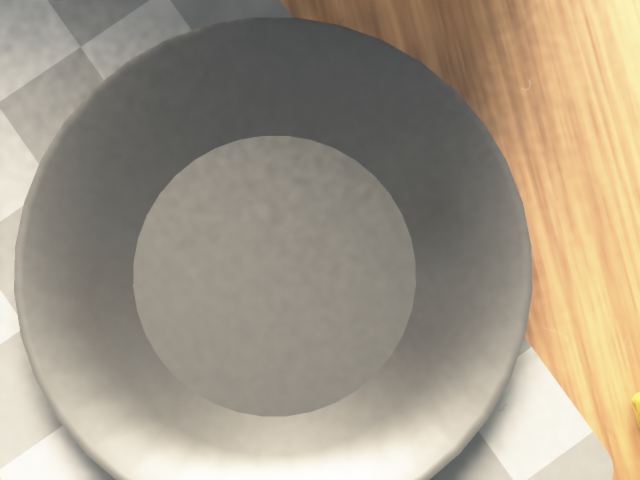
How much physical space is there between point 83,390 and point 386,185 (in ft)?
0.39

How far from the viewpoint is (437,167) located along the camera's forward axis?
497mm

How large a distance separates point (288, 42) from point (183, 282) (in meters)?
0.08

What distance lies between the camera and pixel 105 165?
0.50 metres

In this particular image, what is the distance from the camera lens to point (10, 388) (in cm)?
49.9

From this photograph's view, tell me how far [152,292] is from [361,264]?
68 millimetres

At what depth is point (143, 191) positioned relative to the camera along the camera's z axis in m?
0.50

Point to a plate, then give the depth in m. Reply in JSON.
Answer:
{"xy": [273, 261], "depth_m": 0.501}

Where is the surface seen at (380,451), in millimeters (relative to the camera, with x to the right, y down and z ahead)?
(19, 66, 483)

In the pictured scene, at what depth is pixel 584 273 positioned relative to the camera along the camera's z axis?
1.665 feet

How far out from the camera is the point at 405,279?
0.50 m

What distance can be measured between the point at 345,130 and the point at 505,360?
3.59 inches

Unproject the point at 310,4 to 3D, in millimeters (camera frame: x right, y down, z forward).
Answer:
(-3, -79, 519)

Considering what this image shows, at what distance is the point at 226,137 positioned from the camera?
505 mm

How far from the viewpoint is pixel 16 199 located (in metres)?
0.51
